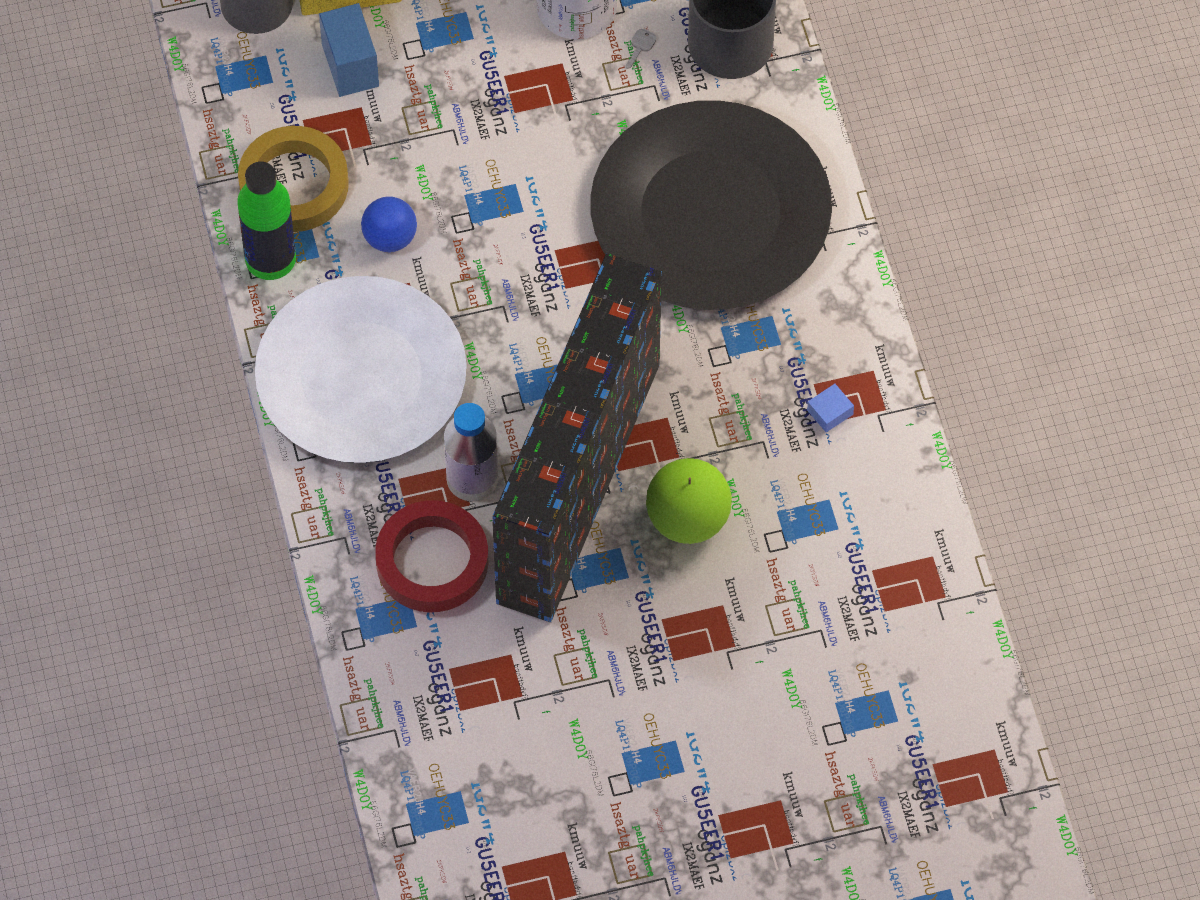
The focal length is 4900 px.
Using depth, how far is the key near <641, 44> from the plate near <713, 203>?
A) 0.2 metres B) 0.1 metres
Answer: A
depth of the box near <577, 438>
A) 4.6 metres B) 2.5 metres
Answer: A
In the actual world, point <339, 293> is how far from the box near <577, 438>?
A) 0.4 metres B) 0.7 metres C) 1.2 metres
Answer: A
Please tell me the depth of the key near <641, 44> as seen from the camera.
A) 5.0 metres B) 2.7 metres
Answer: A
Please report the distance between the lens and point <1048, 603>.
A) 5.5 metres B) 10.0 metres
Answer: A
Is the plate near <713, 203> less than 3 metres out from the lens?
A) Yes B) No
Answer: B
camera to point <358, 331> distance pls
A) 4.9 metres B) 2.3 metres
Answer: A
